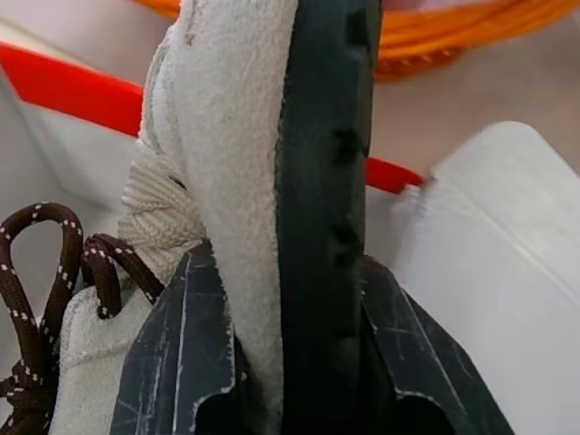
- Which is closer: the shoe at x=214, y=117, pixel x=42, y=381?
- The shoe at x=214, y=117
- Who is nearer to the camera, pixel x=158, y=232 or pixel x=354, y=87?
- Pixel x=354, y=87
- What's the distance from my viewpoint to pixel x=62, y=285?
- About 116 millimetres
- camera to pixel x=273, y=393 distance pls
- About 64 millimetres
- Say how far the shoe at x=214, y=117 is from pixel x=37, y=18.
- About 262 millimetres
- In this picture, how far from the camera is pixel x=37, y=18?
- About 279 millimetres
